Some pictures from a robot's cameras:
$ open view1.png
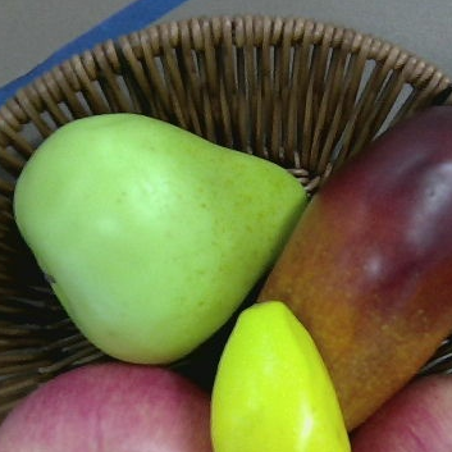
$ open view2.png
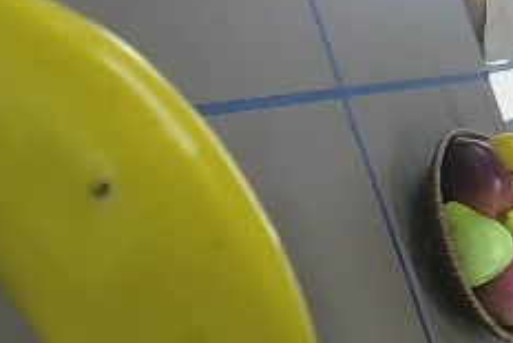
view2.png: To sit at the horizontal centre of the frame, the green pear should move left.
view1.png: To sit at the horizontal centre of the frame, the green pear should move right.
